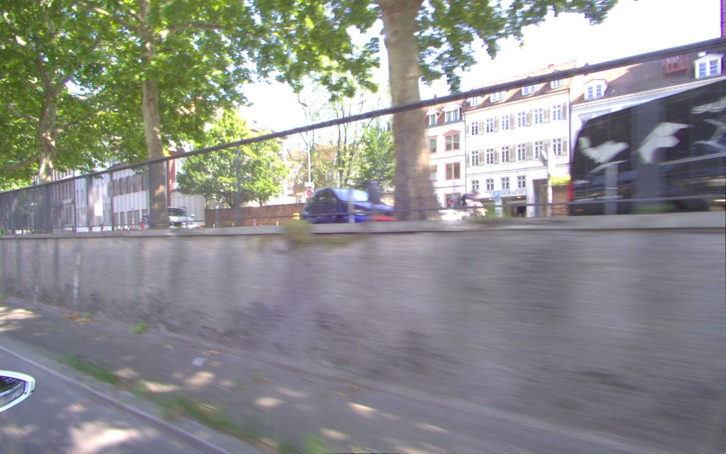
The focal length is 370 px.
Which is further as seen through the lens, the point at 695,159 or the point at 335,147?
the point at 695,159

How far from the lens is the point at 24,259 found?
8020 millimetres

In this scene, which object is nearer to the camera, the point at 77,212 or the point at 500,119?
the point at 500,119

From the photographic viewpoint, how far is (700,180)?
6653 mm

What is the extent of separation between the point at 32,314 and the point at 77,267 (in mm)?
1092

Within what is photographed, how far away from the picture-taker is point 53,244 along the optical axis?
23.6 feet

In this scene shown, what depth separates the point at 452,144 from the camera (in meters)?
3.06

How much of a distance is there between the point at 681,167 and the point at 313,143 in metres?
2.97

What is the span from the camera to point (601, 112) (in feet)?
8.19

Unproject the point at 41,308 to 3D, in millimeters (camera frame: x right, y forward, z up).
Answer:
(-6055, 6978, -1354)

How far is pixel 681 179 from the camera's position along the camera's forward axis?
2294 mm

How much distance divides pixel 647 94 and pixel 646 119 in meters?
0.16

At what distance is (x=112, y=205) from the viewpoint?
20.3 ft

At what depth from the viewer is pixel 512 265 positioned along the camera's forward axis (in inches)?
106

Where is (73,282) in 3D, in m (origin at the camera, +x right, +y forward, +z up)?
(-5.21, 6.68, -0.84)

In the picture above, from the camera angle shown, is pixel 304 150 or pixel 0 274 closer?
pixel 304 150

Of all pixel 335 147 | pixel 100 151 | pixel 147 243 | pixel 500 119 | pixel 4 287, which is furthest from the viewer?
pixel 100 151

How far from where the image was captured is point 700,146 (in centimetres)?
667

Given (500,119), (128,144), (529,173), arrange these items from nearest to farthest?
(500,119) < (128,144) < (529,173)

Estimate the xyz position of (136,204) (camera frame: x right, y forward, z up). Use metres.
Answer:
(-3.53, 5.78, 0.44)

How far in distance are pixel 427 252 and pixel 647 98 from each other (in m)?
1.72

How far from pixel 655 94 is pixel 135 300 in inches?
249

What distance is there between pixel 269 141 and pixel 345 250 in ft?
5.20
